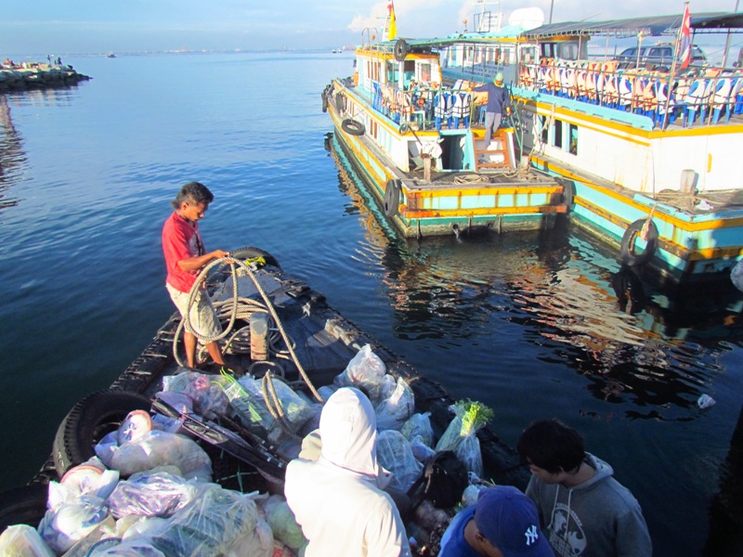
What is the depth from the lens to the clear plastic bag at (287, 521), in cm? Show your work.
Edges: (270, 496), (303, 554)
Physical size across the view ≈ 41.9 cm
Size in the image = √((303 − 270)² + (554 − 496)²) = 67 px
Focal length ≈ 510 px
Depth = focal length × physical size / size in the image = 510 × 41.9 / 67 = 318.9 cm
